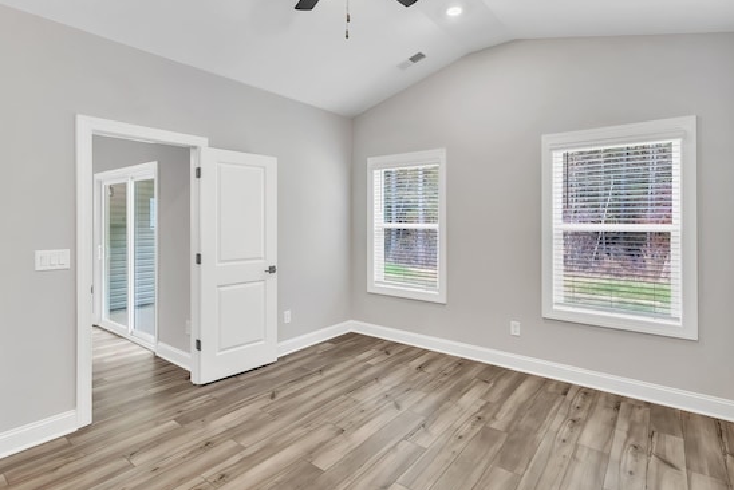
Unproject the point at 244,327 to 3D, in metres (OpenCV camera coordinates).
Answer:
(-1.18, 0.79, 3.75)

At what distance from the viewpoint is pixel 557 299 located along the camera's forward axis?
359 cm

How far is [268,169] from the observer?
3.89 m

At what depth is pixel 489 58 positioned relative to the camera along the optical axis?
3.84m

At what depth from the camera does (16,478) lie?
7.30 feet

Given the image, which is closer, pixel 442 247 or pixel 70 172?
pixel 70 172

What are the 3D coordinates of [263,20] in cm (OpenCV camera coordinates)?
(-80, -173, 293)

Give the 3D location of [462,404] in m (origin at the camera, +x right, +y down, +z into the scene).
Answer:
(0.76, 1.27, 3.12)

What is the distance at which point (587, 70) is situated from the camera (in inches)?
131

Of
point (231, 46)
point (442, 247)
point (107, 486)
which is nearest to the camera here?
point (107, 486)

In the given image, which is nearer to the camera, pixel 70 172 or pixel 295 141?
pixel 70 172

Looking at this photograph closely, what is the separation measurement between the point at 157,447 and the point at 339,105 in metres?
3.74

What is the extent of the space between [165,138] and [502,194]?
3.10 m

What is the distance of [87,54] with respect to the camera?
8.87 feet

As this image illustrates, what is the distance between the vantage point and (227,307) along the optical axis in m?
3.62

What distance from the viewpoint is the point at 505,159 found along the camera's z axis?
3.80 meters

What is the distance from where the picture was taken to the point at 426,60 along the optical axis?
3.96 m

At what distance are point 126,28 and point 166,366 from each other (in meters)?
3.03

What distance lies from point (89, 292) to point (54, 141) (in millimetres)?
1072

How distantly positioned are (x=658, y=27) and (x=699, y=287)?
1984 mm

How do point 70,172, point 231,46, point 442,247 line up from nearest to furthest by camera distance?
point 70,172, point 231,46, point 442,247

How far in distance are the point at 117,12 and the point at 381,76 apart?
2.40 m

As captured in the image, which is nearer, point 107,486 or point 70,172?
point 107,486
